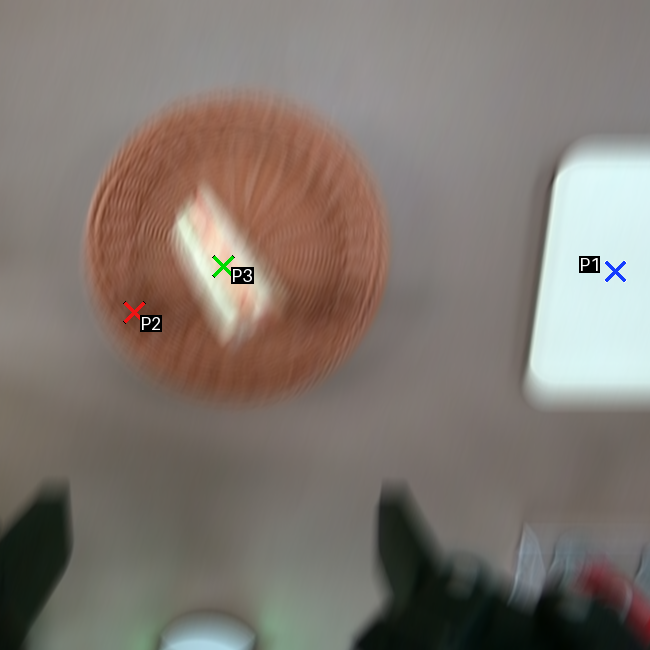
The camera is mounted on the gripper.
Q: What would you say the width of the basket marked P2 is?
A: around 11.5 inches
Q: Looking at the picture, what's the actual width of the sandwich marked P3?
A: around 2.1 inches
